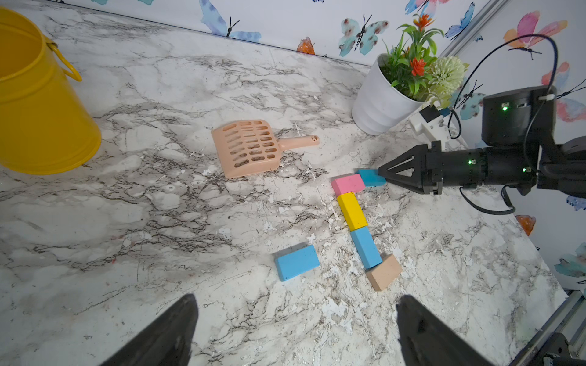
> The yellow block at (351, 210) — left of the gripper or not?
no
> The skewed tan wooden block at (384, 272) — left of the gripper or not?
no
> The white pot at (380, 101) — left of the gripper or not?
no
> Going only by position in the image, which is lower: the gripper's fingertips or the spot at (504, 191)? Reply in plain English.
In the image, the gripper's fingertips appear lower than the spot at (504, 191).
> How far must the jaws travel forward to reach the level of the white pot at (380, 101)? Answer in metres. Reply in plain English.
The remaining forward travel before the fingers are even with the white pot at (380, 101) is 0.373 metres.
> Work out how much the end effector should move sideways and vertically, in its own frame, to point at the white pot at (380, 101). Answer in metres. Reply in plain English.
To line the gripper up with the white pot at (380, 101) in its own frame, it should move 0.168 metres to the right and 0.045 metres up.
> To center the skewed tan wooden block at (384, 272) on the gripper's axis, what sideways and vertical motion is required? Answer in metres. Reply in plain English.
To line the gripper up with the skewed tan wooden block at (384, 272) in its own frame, it should move 0.137 metres to the right and 0.168 metres down.
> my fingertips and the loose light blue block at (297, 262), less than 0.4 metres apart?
yes
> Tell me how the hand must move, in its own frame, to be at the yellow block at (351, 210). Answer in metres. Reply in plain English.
The fingertips will meet the yellow block at (351, 210) after a gripper-frame move of 0.093 metres to the right, 0.102 metres down and 0.228 metres forward.
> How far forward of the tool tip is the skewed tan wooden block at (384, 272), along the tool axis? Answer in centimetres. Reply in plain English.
Only counting the approach direction, the skewed tan wooden block at (384, 272) is forward of the fingertip plane by 16.6 centimetres.
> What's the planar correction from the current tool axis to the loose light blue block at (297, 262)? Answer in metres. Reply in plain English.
To center the loose light blue block at (297, 262) on the tool axis, the gripper moves 0.002 metres to the right and 0.125 metres down.
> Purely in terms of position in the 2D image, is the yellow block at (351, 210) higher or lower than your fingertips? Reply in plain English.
The yellow block at (351, 210) is higher in the 2D image.
